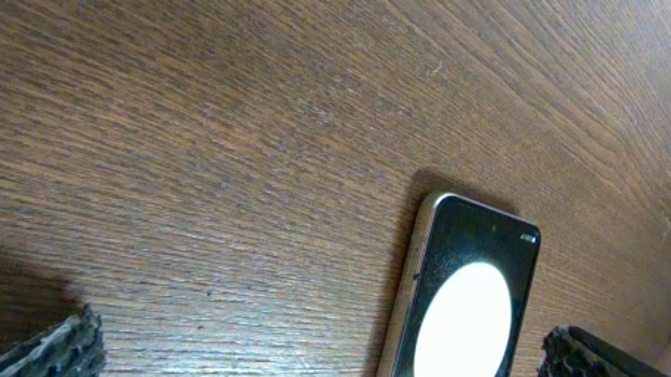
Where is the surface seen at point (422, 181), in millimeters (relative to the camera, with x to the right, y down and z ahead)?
(29, -2, 160)

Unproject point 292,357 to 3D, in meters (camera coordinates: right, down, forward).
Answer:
(-0.012, 0.047, 0.134)

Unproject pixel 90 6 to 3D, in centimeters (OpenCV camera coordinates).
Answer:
(-4.8, -3.6, 9.2)

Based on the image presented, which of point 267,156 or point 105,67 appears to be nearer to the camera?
point 105,67

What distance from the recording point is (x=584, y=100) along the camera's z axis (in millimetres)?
228

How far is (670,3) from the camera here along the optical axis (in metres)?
0.284

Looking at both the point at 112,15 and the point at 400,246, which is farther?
the point at 400,246

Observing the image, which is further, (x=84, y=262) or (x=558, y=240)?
(x=558, y=240)

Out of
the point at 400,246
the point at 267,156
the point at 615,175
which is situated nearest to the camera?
the point at 267,156

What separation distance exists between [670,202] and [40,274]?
1.195 ft

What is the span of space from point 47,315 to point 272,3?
0.085 metres

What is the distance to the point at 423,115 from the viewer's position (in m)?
0.157

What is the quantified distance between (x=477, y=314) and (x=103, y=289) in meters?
0.127

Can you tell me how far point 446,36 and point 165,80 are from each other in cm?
9.7

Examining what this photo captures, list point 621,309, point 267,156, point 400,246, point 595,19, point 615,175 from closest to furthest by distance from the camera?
point 267,156 < point 400,246 < point 595,19 < point 615,175 < point 621,309

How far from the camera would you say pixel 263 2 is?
116mm

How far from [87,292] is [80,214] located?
16 mm

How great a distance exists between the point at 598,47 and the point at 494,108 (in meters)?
0.091

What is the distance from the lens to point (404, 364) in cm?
15.3

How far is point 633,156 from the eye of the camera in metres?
0.273

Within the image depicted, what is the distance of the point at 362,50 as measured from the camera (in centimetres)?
13.7

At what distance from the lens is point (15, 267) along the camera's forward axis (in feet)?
0.294

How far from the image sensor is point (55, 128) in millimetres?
91
